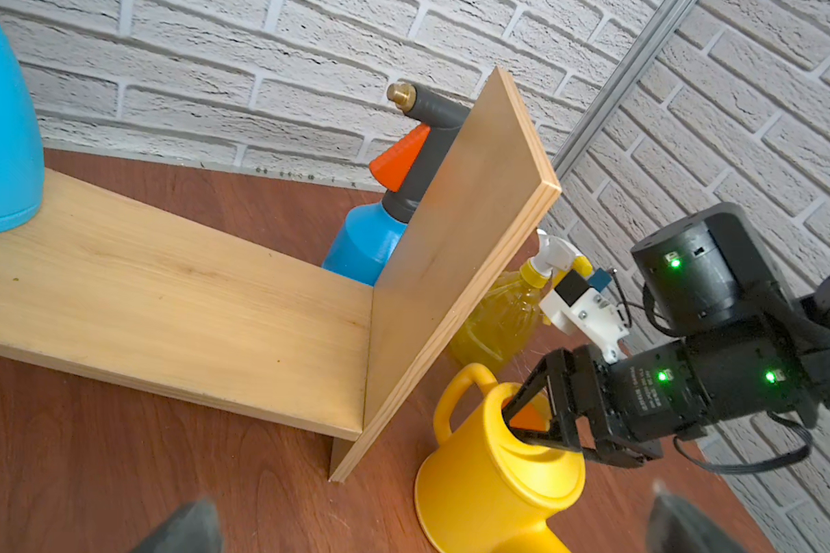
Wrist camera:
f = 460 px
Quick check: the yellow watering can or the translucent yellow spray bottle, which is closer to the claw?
The yellow watering can

